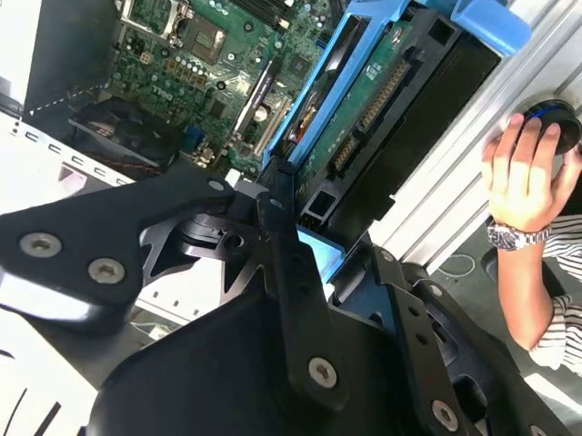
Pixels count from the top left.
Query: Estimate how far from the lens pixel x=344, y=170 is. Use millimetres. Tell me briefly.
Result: From the lens, pixel x=344, y=170 is about 122 mm away.
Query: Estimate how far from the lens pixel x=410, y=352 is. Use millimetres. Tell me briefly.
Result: From the lens, pixel x=410, y=352 is about 79 mm away.
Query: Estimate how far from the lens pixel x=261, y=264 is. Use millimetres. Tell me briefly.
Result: From the lens, pixel x=261, y=264 is about 93 mm away.
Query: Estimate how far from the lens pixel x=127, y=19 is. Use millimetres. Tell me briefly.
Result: From the lens, pixel x=127, y=19 is about 396 mm away.
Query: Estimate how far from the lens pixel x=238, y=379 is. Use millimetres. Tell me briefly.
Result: From the lens, pixel x=238, y=379 is about 63 mm away.
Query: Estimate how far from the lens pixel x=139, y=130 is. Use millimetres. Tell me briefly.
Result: From the lens, pixel x=139, y=130 is about 377 mm away.
